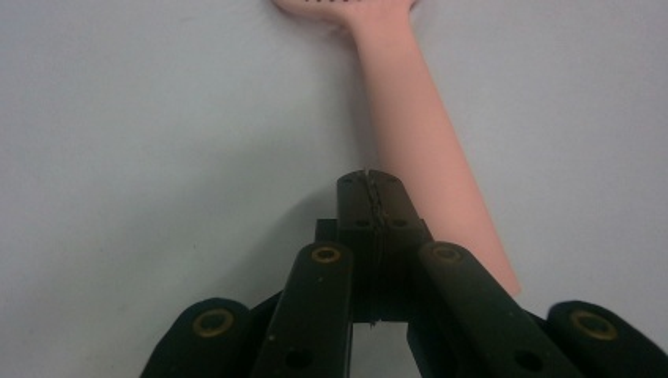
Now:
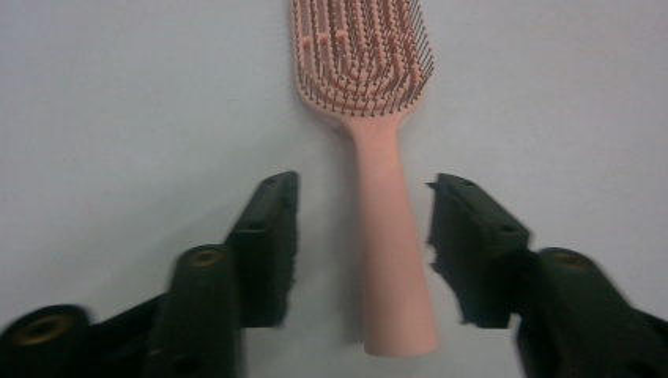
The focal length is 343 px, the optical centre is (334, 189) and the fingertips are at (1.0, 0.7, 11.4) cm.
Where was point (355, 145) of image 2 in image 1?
[354, 37]
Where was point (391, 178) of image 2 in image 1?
[408, 60]
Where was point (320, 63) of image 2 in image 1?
out of view
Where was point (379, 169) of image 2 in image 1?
[392, 53]
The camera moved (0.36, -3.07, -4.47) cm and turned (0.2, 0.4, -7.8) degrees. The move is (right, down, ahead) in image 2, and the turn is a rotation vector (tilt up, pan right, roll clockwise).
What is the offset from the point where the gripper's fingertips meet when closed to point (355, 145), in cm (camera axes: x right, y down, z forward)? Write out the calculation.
Match in image 1: (354, 37)
Lens distortion: small
Corrected for the turn = (354, 37) rotated by (-0.2, -0.4, 7.8) degrees = (372, 42)
Parallax in y = 42 − 145 = -103 px
Pixels from centre = 42 − 189 = -147 px
Depth = (focal length × move down − pixels from centre × move ahead) / parallax = (343 × (-3.07) − (-147) × (-4.47)) / (-103) = (-1053.01 − 657.09) / (-103) = -1710.1 / (-103) = 16.6 cm
Right of the camera = (x − centre x) × depth / focal length = (355 − 334) × 16.6 / 343 = 1.0 cm
Down from the camera = (y − centre y) × depth / focal length = (145 − 189) × 16.6 / 343 = -2.1 cm
Offset = (right, down, depth) − fingertips = (1.0, -2.1, 16.6) − (1.0, 0.7, 11.4) = (0.0, -2.8, 5.2) cm
Between the fingers? no
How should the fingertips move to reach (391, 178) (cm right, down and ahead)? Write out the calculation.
Match in image 1: (408, 60)
Lens distortion: small
Corrected for the turn = (408, 60) rotated by (-0.2, -0.4, 7.8) degrees = (422, 73)
Parallax in y = 73 − 178 = -105 px
Pixels from centre = 73 − 189 = -116 px
Depth = (focal length × move down − pixels from centre × move ahead) / parallax = (343 × (-3.07) − (-116) × (-4.47)) / (-105) = (-1053.01 − 518.52) / (-105) = -1571.53 / (-105) = 15.0 cm
Right of the camera = (x − centre x) × depth / focal length = (391 − 334) × 15.0 / 343 = 2.5 cm
Down from the camera = (y − centre y) × depth / focal length = (178 − 189) × 15.0 / 343 = -0.5 cm
Offset = (right, down, depth) − fingertips = (2.5, -0.5, 15.0) − (1.0, 0.7, 11.4) = (1.5, -1.2, 3.6) cm
Between the fingers? no
